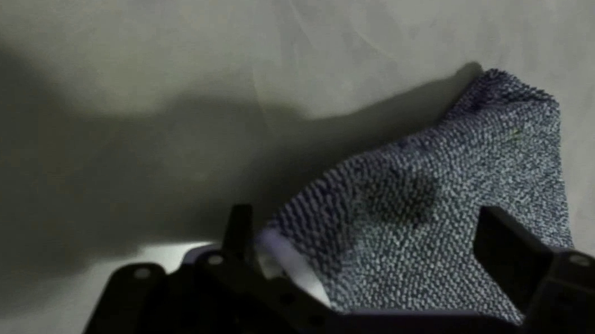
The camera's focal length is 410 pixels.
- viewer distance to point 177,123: 15.1 cm
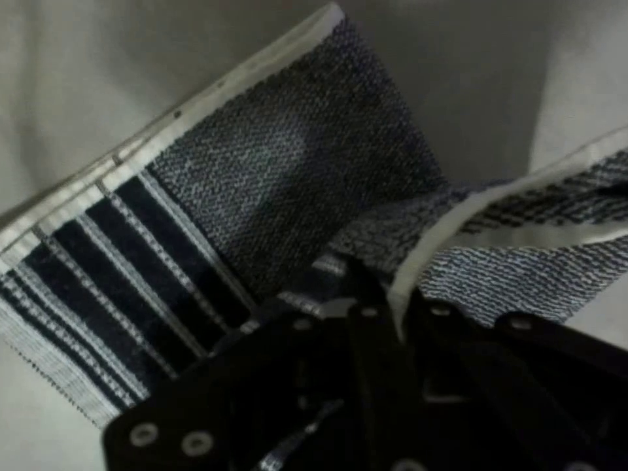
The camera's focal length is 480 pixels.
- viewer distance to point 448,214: 15.3 cm
